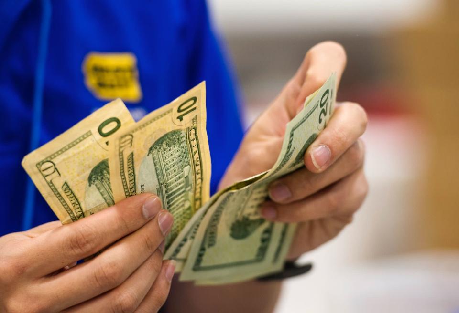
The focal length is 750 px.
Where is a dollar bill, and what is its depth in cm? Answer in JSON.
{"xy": [240, 213], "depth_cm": 45.9}
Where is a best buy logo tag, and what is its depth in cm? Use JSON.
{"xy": [112, 76], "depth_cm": 54.6}
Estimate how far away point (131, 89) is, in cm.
55.7
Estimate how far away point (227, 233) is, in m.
0.463
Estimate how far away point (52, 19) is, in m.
0.519
